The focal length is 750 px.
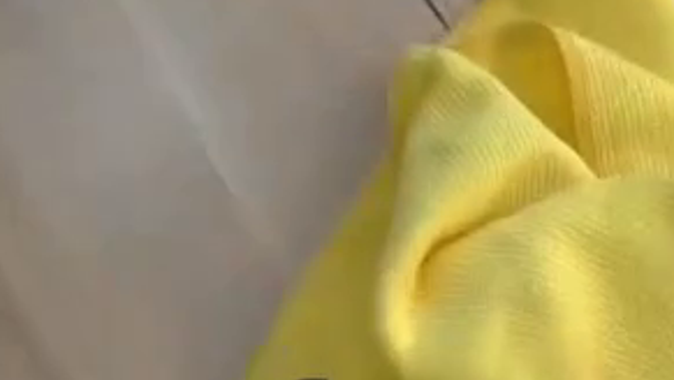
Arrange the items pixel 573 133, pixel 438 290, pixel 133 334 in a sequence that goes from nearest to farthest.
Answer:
pixel 438 290 → pixel 573 133 → pixel 133 334

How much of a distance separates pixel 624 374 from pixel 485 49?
93 millimetres

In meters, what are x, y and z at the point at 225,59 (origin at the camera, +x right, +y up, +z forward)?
(-0.030, 0.036, 0.228)

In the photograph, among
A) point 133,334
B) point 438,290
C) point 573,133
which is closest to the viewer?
point 438,290

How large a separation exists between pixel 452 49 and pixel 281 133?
0.174ft

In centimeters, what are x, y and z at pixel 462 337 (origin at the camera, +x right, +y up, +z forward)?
(2.7, -3.1, 15.6)

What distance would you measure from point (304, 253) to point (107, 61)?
78 mm

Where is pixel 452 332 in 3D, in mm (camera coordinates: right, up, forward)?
(25, -30, 157)

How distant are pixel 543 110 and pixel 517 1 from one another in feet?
0.118

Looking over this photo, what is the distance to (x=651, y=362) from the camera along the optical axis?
0.160m

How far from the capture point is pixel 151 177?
0.725 feet

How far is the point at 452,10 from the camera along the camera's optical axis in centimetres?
22.5

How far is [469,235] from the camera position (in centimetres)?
17.0

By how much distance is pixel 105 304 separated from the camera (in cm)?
21.3

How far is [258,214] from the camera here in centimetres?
21.5

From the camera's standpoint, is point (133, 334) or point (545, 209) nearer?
point (545, 209)

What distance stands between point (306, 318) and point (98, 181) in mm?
70

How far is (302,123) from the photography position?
0.220m

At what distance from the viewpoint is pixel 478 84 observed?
0.187 meters

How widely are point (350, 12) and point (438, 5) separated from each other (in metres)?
0.026

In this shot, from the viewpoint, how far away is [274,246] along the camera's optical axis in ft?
0.695

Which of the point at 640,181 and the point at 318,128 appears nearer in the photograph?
the point at 640,181

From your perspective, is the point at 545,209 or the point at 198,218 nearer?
the point at 545,209
